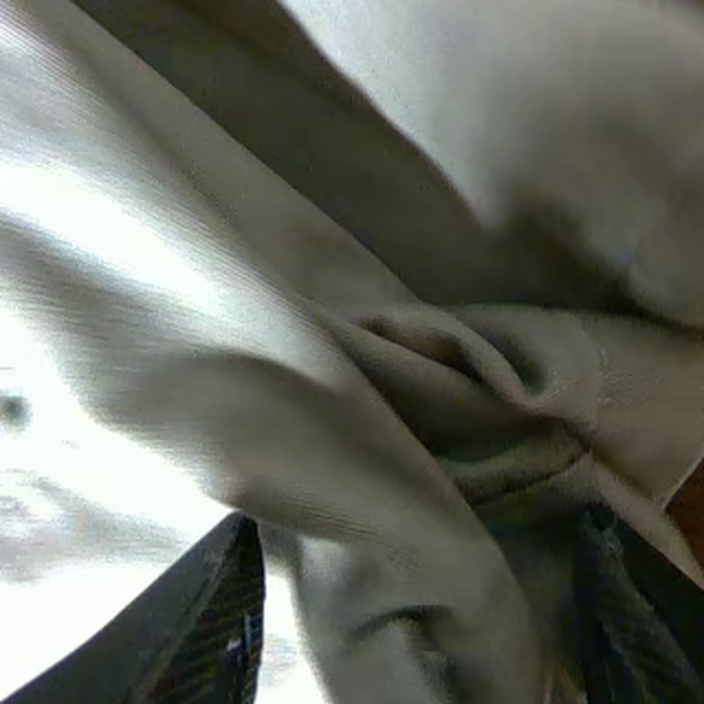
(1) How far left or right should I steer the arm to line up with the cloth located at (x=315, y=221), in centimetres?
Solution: Left: 1.5 centimetres
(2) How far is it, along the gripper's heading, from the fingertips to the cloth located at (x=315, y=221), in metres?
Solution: 0.031 metres
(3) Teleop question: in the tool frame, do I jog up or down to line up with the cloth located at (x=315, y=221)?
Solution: Up
